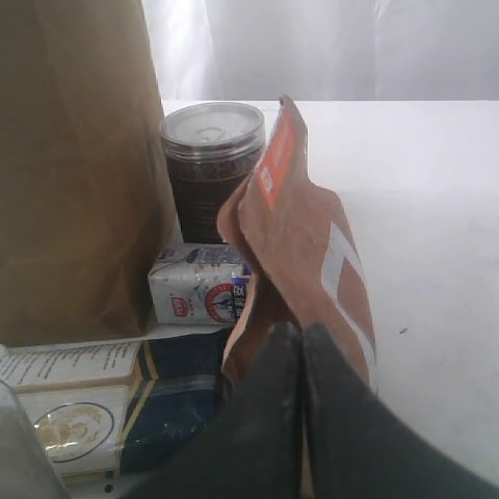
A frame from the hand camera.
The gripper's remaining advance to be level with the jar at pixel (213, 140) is 25 centimetres.
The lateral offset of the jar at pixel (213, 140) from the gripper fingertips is 5 centimetres to the left.
